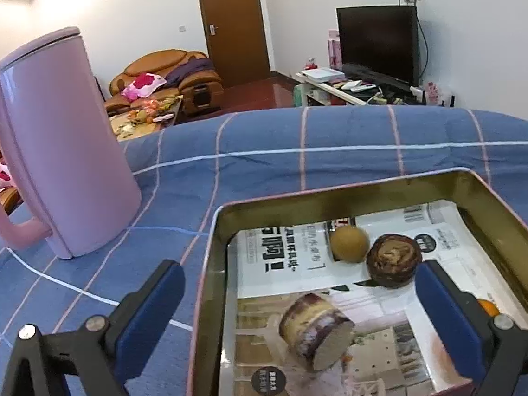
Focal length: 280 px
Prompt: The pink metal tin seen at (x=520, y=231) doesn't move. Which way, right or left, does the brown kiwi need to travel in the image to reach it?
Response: right

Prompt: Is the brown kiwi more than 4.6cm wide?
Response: No.

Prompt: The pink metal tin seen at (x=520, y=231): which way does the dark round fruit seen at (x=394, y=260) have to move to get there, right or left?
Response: right

